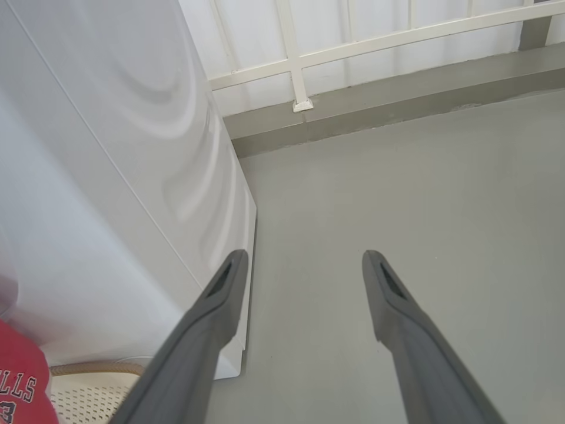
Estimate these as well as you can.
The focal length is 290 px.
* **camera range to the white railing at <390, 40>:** 40 inches
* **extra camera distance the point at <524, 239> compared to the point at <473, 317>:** 3 inches
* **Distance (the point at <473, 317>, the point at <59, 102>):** 23 inches
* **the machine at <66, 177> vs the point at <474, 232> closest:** the machine at <66, 177>
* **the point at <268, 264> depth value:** 25 inches
